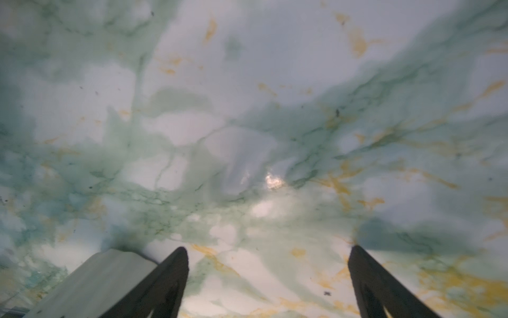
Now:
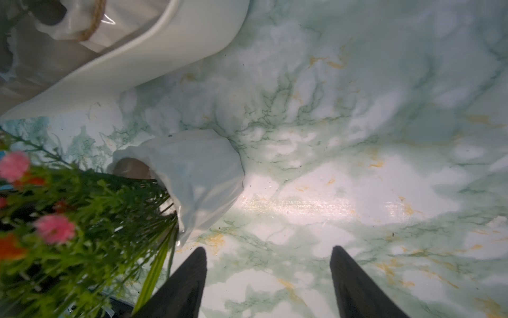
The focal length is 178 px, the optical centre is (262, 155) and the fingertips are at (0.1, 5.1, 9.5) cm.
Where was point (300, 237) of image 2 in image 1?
[198, 170]
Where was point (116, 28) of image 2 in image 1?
out of view
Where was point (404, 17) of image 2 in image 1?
out of view
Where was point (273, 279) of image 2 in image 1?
[186, 247]
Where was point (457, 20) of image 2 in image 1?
out of view
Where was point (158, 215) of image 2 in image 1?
out of view
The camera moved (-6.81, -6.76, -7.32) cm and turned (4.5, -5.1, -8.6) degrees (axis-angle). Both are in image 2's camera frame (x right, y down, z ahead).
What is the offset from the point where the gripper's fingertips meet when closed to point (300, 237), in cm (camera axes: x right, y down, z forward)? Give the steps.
Same point in image 1: (198, 170)
Lens distortion: small
Without the rotation = (198, 170) rotated by (-4.5, 5.1, 8.6) degrees = (212, 175)
Parallax in x = 212 - 300 = -88 px
Pixels from centre = 212 - 262 = -50 px
Depth = (focal length * move right - pixels from centre * move ahead) / parallax = (178 * (-6.81) - (-50) * (-7.32)) / (-88) = (-1212.18 - 366) / (-88) = -1578.18 / (-88) = 17.9 cm
Right of the camera ≈ 3.8 cm
Down from the camera ≈ 7.7 cm
From the fingertips = (right, down, depth) - fingertips = (3.8, 7.7, 17.9) - (0.1, 5.1, 9.5) = (3.7, 2.6, 8.4) cm
Would closing now pinch that exact spot? no
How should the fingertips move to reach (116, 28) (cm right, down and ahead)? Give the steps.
Same point in image 1: out of view, so can't triangulate
Depth ≈ 12.3 cm
Right of the camera ≈ -10.2 cm
Down from the camera ≈ -8.2 cm
From the fingertips = (right, down, depth) - fingertips = (-10.2, -8.2, 12.3) - (0.1, 5.1, 9.5) = (-10.3, -13.3, 2.8) cm
Would closing now pinch that exact spot? no
